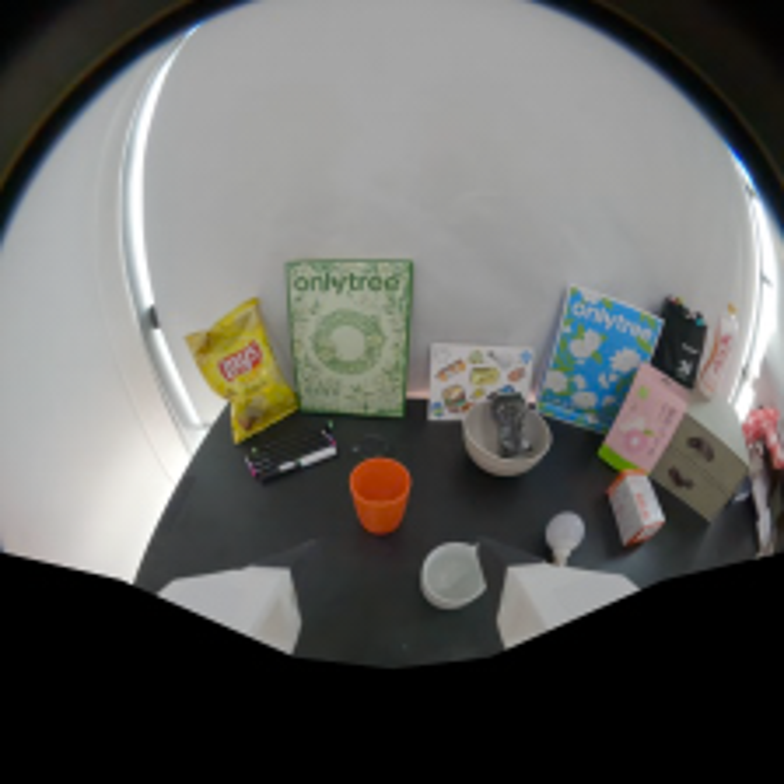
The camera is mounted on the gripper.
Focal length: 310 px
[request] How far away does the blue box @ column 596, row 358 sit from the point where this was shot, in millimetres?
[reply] approximately 478 millimetres
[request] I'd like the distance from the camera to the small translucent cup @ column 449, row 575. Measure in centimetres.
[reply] approximately 32.4 centimetres
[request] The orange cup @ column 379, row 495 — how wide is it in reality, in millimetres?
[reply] approximately 72 millimetres
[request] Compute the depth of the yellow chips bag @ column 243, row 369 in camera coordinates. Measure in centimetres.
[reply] approximately 49.2 centimetres
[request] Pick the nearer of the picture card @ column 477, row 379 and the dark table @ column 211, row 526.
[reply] the dark table
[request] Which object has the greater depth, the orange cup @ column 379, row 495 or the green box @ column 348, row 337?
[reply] the green box
